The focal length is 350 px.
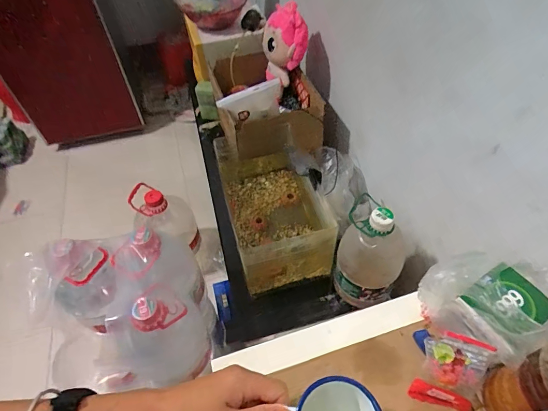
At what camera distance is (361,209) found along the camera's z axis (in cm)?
101.7

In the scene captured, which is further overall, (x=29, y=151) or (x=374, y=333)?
(x=29, y=151)

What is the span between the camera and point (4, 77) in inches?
82.84

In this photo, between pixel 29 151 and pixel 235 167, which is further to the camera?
pixel 29 151

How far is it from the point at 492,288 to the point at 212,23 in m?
1.26

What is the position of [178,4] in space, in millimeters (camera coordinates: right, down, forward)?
(-316, -667, 1166)

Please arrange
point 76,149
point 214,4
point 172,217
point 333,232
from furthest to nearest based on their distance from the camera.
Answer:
point 76,149, point 172,217, point 214,4, point 333,232

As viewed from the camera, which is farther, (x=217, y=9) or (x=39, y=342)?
(x=39, y=342)

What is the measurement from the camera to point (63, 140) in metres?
2.15

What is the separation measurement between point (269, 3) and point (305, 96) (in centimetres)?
70.0

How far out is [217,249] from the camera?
1.46 m

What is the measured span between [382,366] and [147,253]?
0.51 metres

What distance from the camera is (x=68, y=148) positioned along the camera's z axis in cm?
201.7

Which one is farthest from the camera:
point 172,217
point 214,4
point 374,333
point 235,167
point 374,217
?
point 172,217

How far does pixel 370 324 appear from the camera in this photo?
473mm

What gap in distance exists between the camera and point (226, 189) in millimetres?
1100

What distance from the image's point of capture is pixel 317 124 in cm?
112.3

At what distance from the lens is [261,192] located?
109.0cm

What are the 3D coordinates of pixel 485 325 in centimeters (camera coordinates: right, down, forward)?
(23.7, 13.5, 39.4)

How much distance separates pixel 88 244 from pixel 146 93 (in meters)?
1.43

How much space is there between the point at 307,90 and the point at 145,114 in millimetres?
1177

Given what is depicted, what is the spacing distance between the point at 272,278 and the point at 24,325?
1.27 m

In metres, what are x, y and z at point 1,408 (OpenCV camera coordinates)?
(-0.229, 0.171, 0.295)
